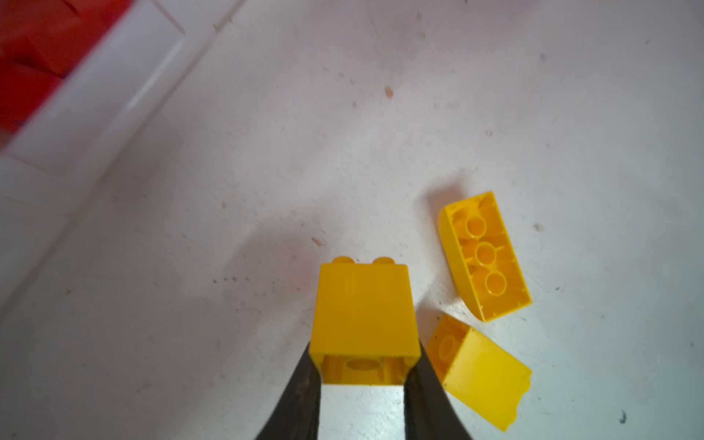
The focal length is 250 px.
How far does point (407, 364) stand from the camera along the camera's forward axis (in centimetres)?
7.9

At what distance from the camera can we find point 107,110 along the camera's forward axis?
12.1 cm

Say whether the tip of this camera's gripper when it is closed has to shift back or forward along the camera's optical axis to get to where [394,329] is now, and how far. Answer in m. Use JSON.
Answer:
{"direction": "back", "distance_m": 0.019}

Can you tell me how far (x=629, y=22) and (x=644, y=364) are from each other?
0.247 metres

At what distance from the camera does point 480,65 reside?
184 mm

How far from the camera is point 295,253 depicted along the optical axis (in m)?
0.154

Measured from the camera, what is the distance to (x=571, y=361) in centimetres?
15.9

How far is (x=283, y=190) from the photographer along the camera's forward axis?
159 millimetres

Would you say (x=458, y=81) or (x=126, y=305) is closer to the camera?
(x=126, y=305)

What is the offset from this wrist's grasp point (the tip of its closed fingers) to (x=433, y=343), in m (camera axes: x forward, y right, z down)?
(0.051, 0.048, 0.019)

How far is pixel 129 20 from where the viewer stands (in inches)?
4.66

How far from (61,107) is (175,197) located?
58 mm

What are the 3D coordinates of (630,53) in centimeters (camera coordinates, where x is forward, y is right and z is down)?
(19.7, 22.2, -12.2)

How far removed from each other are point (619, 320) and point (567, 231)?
0.209 feet

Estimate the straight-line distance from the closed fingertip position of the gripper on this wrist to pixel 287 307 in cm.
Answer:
6.8

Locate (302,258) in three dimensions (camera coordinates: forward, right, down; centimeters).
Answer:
(15.4, -3.2, 2.5)

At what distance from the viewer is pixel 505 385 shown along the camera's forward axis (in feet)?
0.407

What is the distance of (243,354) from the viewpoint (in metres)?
0.144

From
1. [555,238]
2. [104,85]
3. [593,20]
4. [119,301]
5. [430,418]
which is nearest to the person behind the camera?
[430,418]

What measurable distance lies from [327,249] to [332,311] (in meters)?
0.080

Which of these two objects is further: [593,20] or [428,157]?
[593,20]

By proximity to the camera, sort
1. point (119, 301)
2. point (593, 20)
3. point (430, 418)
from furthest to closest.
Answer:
point (593, 20) → point (119, 301) → point (430, 418)

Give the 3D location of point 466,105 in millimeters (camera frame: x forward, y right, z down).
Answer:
(178, 81, -75)

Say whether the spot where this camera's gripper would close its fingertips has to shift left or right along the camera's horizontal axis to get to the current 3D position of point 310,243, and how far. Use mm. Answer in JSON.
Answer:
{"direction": "left", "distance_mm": 27}

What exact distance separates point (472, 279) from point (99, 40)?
0.769 ft

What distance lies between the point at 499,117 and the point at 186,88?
0.713 ft

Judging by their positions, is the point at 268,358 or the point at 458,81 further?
the point at 458,81
